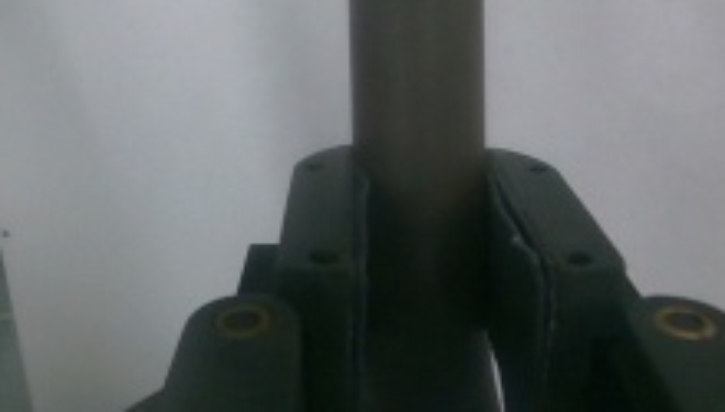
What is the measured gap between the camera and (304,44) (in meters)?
0.202

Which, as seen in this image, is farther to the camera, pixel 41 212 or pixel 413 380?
pixel 41 212

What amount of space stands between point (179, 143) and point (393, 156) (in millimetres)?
130

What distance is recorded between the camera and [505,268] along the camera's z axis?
0.079 metres

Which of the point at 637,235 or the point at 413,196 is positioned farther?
the point at 637,235

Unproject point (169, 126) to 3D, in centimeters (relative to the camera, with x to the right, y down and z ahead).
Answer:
(-5.5, -2.3, 20.1)

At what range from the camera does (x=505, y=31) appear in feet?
0.650

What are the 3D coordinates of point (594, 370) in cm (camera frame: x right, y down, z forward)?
(2.2, 1.6, 7.0)

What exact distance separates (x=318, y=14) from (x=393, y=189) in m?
0.134

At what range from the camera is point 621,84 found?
0.630 feet

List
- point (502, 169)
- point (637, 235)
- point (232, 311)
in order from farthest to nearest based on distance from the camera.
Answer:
point (637, 235) > point (502, 169) > point (232, 311)

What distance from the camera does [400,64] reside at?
0.264 feet

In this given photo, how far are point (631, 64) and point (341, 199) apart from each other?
14.2 centimetres

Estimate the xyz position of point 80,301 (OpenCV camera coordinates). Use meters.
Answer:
(-0.076, 0.025, 0.193)

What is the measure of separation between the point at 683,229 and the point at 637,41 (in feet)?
0.172

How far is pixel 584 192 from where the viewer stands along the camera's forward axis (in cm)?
18.8

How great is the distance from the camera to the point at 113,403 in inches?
7.36

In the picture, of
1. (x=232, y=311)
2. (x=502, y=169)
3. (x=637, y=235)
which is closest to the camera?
(x=232, y=311)

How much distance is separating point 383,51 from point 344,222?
0.068ft

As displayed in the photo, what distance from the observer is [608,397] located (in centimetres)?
6.8

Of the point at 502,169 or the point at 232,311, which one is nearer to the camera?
the point at 232,311

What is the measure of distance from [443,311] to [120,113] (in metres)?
0.147

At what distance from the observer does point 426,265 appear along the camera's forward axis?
0.084 m
